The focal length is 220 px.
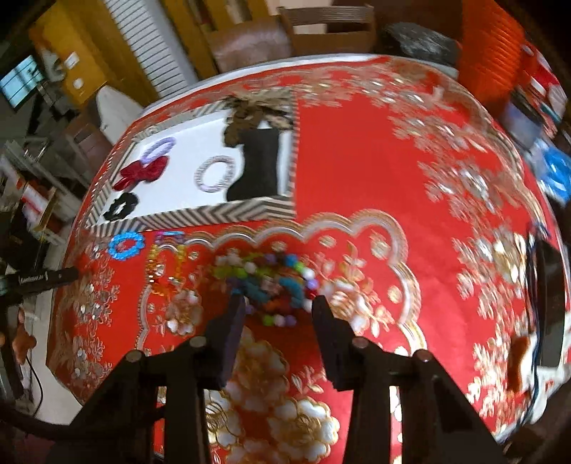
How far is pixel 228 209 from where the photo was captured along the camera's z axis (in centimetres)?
19.7

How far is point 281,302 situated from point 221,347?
9.6cm

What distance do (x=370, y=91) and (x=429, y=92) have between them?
0.430 feet

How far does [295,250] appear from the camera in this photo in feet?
0.65

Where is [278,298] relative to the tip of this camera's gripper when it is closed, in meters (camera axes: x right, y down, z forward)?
(0.001, 0.007, 0.043)

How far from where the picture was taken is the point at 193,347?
0.243 feet

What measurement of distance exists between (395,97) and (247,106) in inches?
10.07

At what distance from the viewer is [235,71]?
1.547ft

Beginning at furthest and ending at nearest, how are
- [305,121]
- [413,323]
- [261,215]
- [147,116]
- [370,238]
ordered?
[147,116] > [305,121] > [261,215] > [370,238] > [413,323]

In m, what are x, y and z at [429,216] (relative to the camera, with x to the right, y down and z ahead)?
(0.154, -0.028, 0.178)

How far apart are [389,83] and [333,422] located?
1.724 feet

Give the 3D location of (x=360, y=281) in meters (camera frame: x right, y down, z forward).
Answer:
(0.070, 0.031, 0.171)

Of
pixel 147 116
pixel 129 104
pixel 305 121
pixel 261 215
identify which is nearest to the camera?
pixel 261 215

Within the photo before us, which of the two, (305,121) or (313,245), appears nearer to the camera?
(313,245)

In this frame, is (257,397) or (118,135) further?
(118,135)

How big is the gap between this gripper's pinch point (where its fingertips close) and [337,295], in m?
0.06

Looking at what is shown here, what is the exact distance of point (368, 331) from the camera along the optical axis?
0.15 meters

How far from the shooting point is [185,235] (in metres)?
0.23

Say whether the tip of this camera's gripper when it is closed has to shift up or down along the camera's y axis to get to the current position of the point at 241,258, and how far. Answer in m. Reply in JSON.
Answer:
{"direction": "up", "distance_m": 0.024}

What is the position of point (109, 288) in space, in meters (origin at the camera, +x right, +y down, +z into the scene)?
(-0.227, 0.061, 0.231)

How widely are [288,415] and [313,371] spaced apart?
4.4cm

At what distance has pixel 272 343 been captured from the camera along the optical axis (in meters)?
0.17

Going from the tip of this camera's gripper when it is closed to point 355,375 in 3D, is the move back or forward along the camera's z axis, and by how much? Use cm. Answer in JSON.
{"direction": "back", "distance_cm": 6.6}

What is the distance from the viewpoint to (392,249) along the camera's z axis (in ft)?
0.57

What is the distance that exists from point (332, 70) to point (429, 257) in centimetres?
44.7

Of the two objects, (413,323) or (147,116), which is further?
(147,116)

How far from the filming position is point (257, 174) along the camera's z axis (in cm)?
20.7
